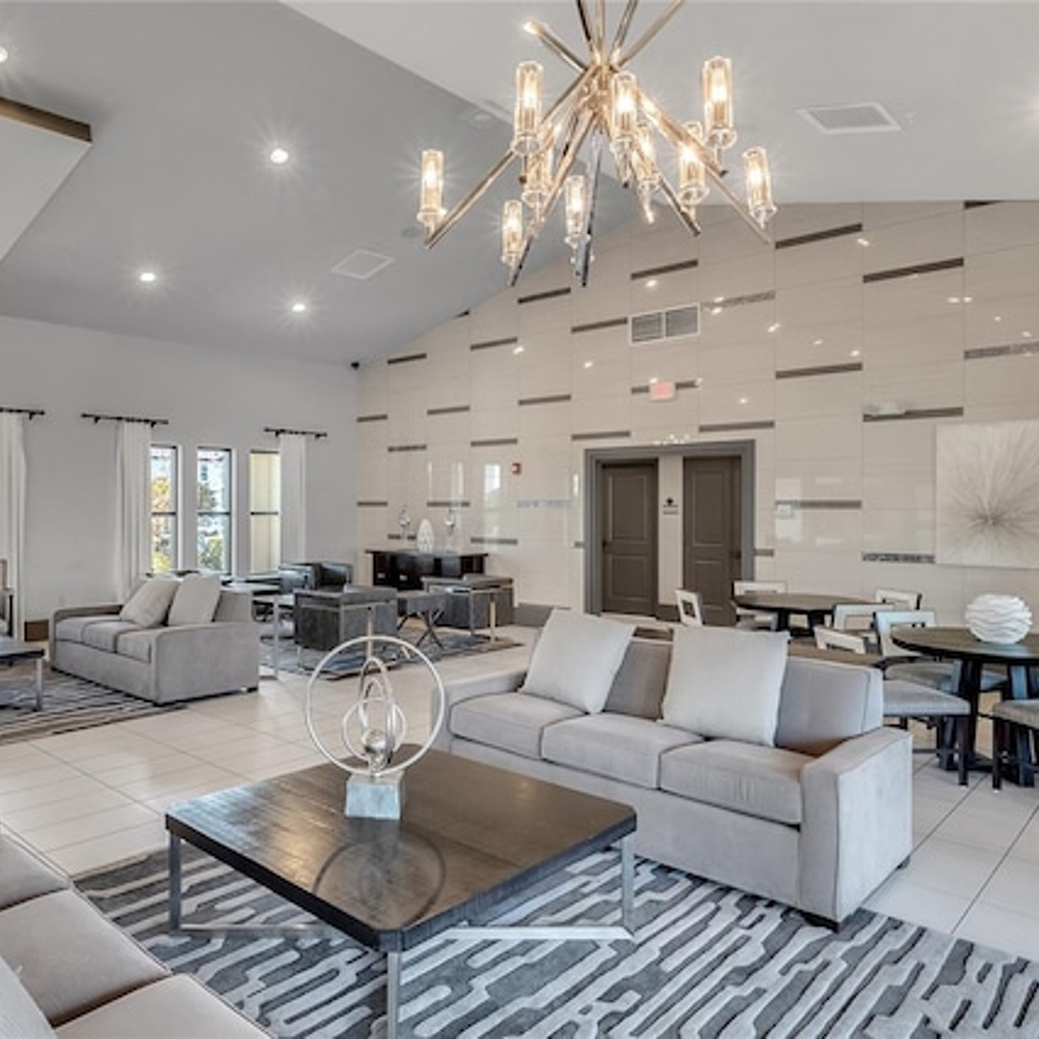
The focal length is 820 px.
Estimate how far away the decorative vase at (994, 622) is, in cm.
428.5
